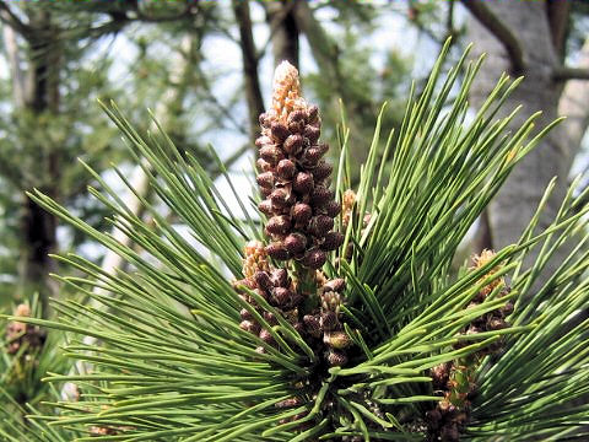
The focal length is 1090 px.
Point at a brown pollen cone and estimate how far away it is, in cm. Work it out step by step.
Position in the image: (295, 177)
Opposite edges: (282, 62), (309, 268)
Apparent size = sqrt((309 - 282)**2 + (268 - 62)**2) = 208 px
Physical size ~ 7.0 cm
Depth = focal length * physical size / apparent size = 1090 * 7.0 / 208 = 36.7 cm
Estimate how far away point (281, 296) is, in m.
0.366
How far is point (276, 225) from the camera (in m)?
0.366
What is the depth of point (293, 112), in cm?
36.8
